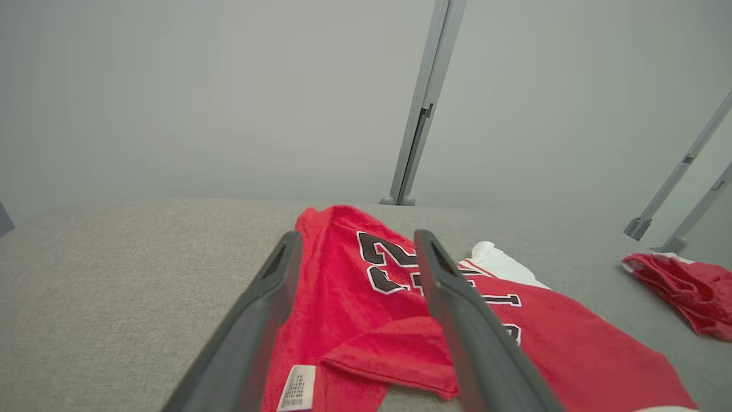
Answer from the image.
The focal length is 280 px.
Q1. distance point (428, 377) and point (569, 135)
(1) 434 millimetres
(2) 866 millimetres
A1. (2) 866 millimetres

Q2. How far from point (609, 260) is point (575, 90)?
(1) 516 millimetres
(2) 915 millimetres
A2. (1) 516 millimetres

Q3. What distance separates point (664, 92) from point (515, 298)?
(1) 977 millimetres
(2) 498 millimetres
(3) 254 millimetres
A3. (1) 977 millimetres

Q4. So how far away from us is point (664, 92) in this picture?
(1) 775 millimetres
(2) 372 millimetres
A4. (1) 775 millimetres

